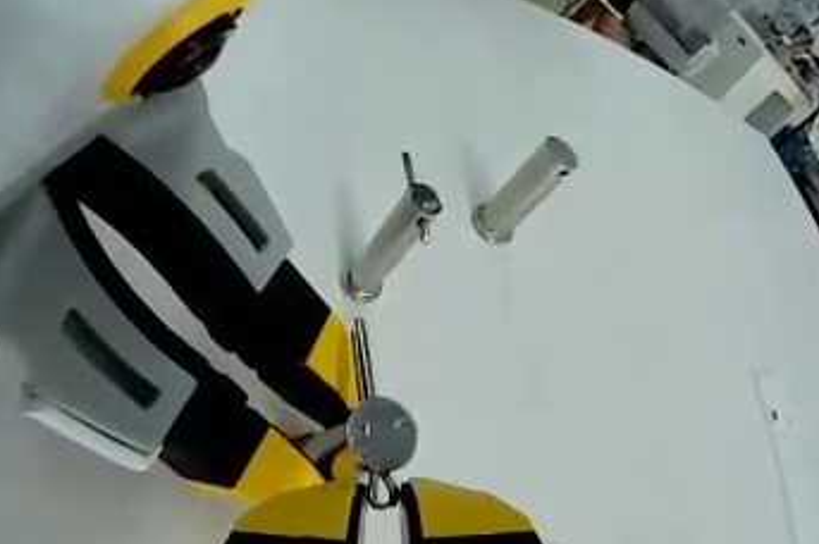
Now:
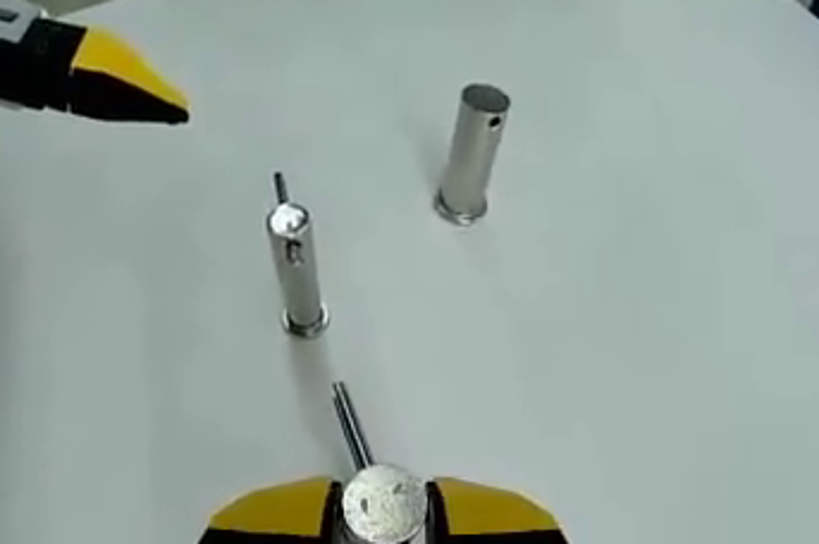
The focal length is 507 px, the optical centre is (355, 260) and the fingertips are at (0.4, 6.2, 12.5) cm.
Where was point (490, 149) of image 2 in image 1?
[545, 192]
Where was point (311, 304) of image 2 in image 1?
[385, 272]
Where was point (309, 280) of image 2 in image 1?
[403, 252]
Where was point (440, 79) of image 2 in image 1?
[489, 112]
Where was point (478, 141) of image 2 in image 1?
[541, 183]
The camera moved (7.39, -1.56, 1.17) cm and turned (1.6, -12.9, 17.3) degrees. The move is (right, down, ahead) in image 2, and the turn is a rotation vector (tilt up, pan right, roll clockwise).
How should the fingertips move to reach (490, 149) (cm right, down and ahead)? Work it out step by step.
In image 1: (545, 192)
Lens distortion: small
Without the rotation = (545, 192) rotated by (-1.6, 12.9, -17.3) degrees = (655, 122)
Shift in x = 655 − 490 = 165 px
Pixels from centre = 655 − 355 = 300 px
Depth = (focal length × move right − pixels from centre × move ahead) / shift = (507 × 7.39 − 300 × 1.17) / 165 = (3746.73 − 351) / 165 = 3395.73 / 165 = 20.6 cm
Right of the camera ≈ 5.7 cm
Down from the camera ≈ -4.7 cm
Offset = (right, down, depth) − fingertips = (5.7, -4.7, 20.6) − (0.4, 6.2, 12.5) = (5.3, -10.9, 8.1) cm
If I closed now, would that point be between the fingertips? no
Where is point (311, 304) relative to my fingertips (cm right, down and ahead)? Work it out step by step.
In image 1: (385, 272)
Lens distortion: small
Without the rotation = (385, 272) rotated by (-1.6, 12.9, -17.3) degrees = (506, 259)
Shift in x = 506 − 311 = 195 px
Pixels from centre = 506 − 355 = 151 px
Depth = (focal length × move right − pixels from centre × move ahead) / shift = (507 × 7.39 − 151 × 1.17) / 195 = (3746.73 − 176.67) / 195 = 3570.06 / 195 = 18.3 cm
Right of the camera = (x − centre x) × depth / focal length = (311 − 355) × 18.3 / 507 = -1.6 cm
Down from the camera = (y − centre y) × depth / focal length = (304 − 260) × 18.3 / 507 = 1.6 cm
Offset = (right, down, depth) − fingertips = (-1.6, 1.6, 18.3) − (0.4, 6.2, 12.5) = (-2.0, -4.6, 5.8) cm
If I closed now, would that point be between the fingertips? no
